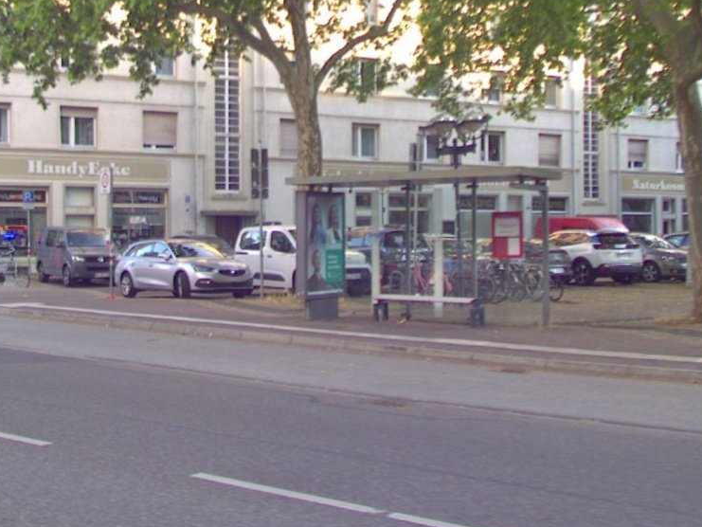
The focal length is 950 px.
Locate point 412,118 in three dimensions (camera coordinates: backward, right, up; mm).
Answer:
(-45646, 2786, 6663)

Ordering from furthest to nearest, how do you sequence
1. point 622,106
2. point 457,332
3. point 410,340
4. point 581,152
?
point 581,152
point 622,106
point 457,332
point 410,340

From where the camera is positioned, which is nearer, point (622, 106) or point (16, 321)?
point (16, 321)

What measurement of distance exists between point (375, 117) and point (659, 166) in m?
19.1

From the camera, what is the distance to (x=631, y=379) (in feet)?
38.6

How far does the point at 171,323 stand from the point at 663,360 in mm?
7959

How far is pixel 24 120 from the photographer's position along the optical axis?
115 ft

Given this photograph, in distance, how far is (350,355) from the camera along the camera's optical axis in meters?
13.7

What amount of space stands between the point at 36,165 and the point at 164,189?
553cm

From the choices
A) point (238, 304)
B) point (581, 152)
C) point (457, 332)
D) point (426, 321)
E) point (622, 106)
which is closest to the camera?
point (457, 332)

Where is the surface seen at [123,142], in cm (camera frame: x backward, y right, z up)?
(-3737, -923, 476)

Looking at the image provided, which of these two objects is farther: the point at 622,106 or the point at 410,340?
the point at 622,106

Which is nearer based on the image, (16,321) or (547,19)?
(16,321)

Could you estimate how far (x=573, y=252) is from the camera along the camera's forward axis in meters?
29.2

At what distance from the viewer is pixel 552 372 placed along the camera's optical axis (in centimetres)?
1235

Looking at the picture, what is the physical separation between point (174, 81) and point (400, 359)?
28.0 m

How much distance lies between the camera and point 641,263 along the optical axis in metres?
29.0

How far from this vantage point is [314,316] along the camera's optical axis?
55.1ft

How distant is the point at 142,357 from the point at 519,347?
518cm

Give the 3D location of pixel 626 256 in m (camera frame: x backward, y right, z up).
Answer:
(-28.59, 7.69, 0.24)

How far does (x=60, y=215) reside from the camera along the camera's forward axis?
35844 mm

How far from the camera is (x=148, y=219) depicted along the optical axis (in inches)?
1509

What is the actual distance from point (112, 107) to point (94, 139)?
58.0 inches
